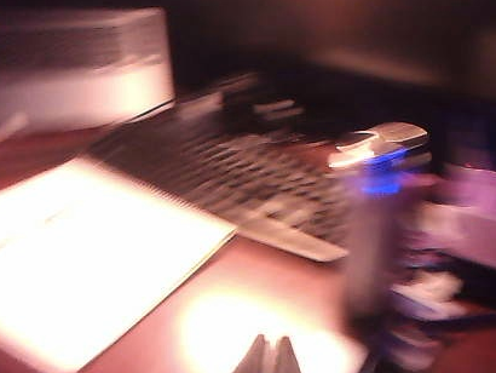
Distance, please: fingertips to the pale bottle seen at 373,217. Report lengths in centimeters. 44.3 cm
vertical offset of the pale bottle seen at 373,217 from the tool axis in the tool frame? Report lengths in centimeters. 25.8 cm down
